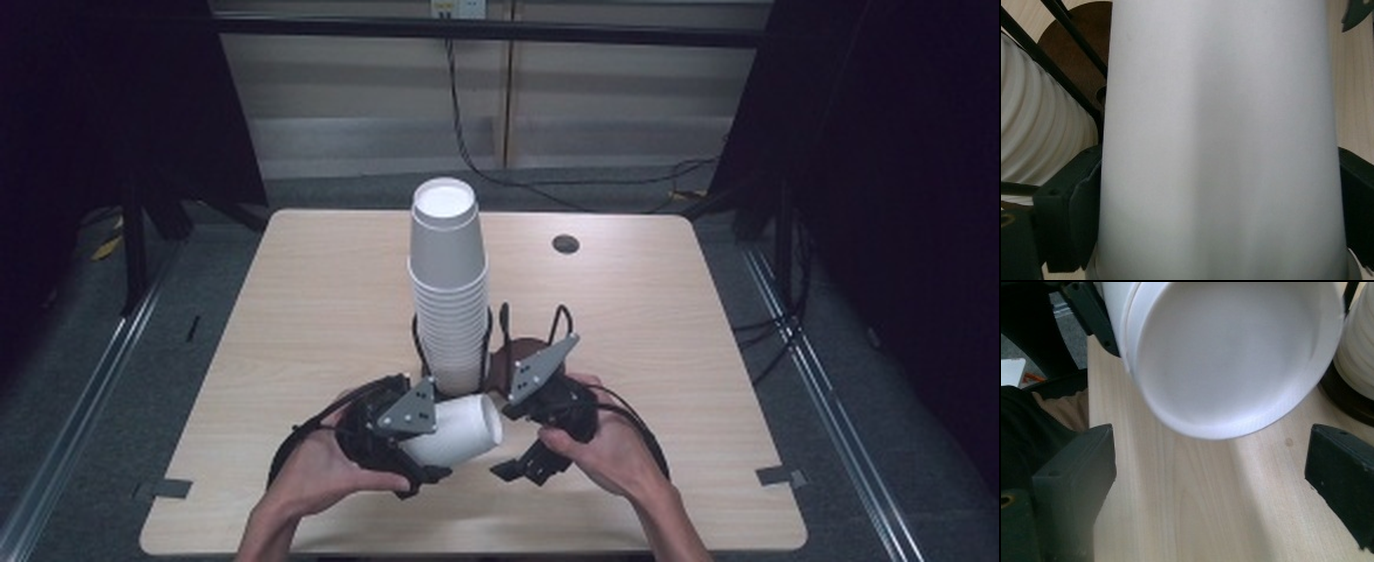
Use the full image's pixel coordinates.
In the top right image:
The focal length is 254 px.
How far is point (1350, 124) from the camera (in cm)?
18.4
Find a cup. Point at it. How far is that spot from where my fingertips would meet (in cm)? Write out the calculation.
Where the fingertips would meet: at (1209, 157), depth ≈ 11.4 cm
Cup: at (1220, 87), depth ≈ 5.7 cm
Forward = object depth - fingertip depth = 5.7 - 11.4 = -5.7 cm
Right of the fingertips ≈ -0.2 cm
Down from the fingertips ≈ -1.9 cm
Total distance = √(forward² + right² + down²) = √((-5.7)² + (-0.2)² + (-1.9)²) = 6.0 cm
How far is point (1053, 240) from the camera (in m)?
0.063
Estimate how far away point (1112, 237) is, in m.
0.065
